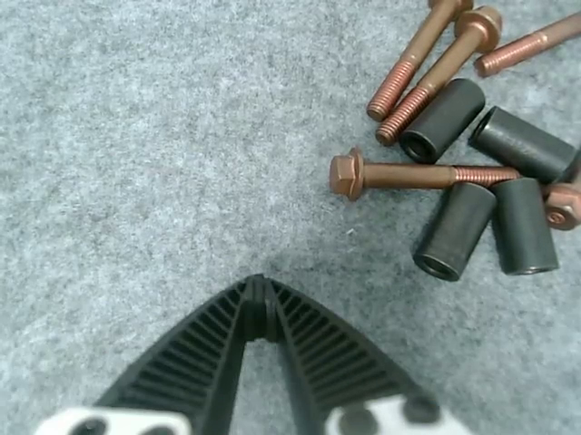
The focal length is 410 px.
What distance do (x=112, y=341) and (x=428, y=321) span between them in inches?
4.54

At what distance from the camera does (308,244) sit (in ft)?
0.524

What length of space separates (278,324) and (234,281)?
0.046 meters

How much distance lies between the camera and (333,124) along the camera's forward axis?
17.4 cm

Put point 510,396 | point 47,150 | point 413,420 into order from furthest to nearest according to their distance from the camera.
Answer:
1. point 47,150
2. point 510,396
3. point 413,420

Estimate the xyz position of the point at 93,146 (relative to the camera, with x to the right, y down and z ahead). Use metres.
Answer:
(-0.080, -0.029, 0.169)

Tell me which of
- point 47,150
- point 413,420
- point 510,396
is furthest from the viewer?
point 47,150

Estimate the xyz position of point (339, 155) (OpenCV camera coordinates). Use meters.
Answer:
(0.021, -0.026, 0.171)

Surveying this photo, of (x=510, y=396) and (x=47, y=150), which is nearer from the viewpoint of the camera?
(x=510, y=396)

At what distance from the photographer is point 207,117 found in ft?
0.571

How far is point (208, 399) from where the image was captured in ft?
0.263

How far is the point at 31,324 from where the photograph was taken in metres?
0.148

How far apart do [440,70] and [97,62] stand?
147 millimetres

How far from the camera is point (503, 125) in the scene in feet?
0.523

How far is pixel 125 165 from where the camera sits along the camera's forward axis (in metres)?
0.167

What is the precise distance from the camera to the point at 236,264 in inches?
6.18

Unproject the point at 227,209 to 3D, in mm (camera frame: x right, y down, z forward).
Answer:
(-24, -3, 163)

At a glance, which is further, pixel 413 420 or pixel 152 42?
pixel 152 42

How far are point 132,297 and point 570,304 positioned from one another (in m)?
0.165

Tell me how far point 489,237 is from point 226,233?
0.340ft

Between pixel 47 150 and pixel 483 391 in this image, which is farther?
pixel 47 150

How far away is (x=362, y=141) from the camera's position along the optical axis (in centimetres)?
17.2

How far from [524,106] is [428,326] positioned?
0.348ft
